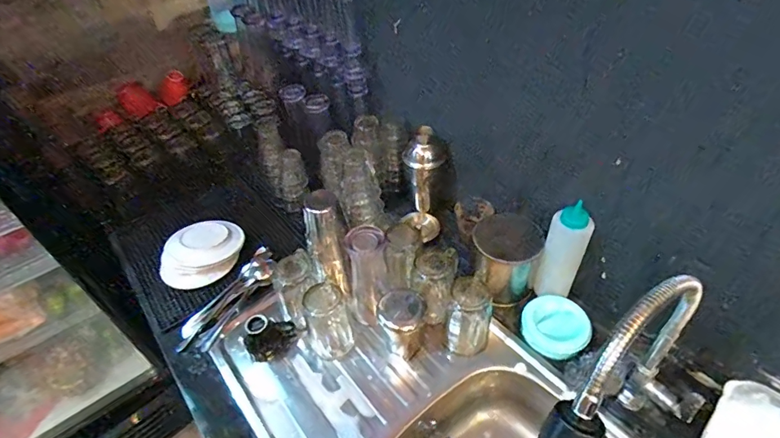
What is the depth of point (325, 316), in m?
0.640
